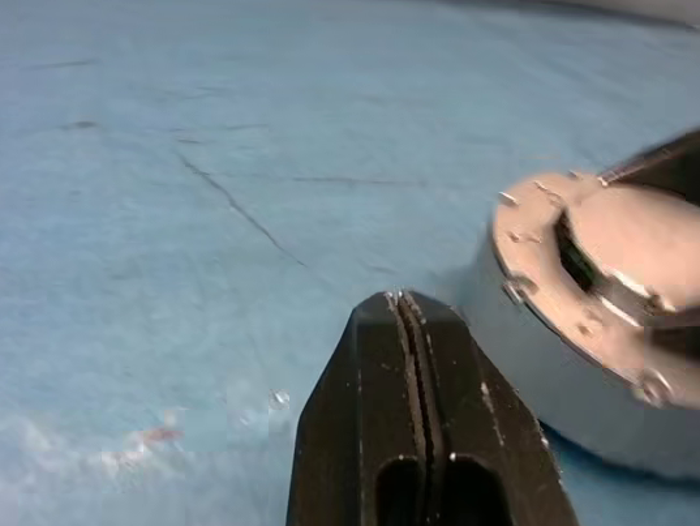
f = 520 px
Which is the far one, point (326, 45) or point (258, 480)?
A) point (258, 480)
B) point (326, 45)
B
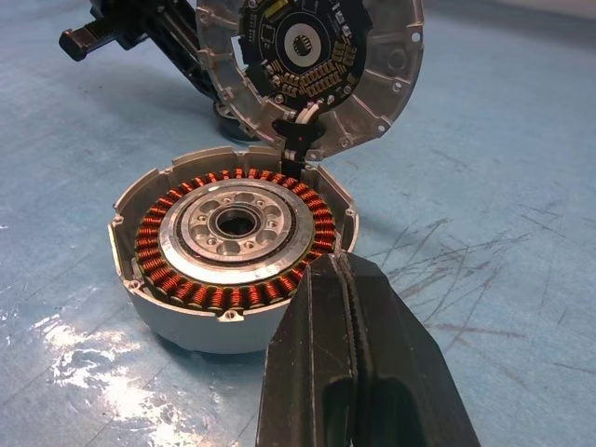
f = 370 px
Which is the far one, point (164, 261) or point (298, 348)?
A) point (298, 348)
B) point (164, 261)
B
